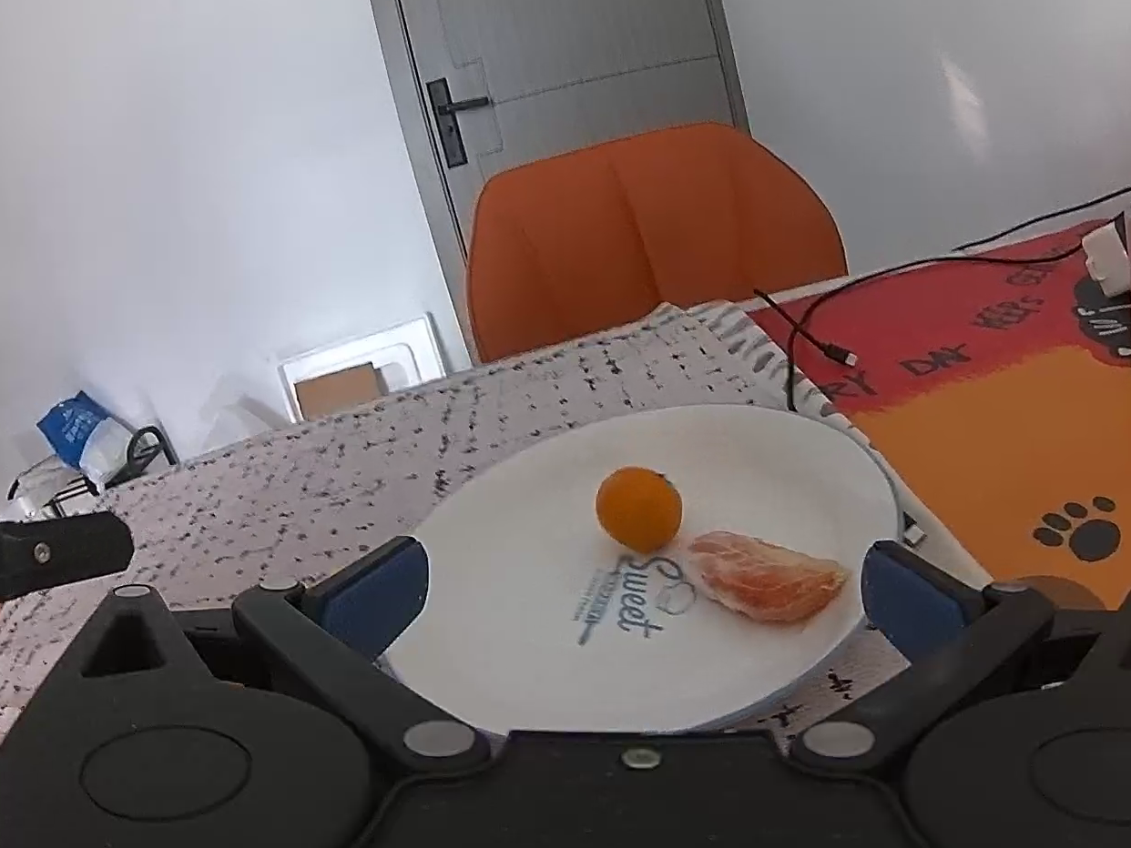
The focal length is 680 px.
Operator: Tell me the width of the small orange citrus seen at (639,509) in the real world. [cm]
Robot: 3.8 centimeters
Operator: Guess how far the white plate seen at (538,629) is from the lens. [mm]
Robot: 259 millimeters
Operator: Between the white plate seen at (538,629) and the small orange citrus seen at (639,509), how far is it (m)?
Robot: 0.065 meters
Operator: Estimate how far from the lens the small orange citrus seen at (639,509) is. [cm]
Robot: 28.1 centimeters
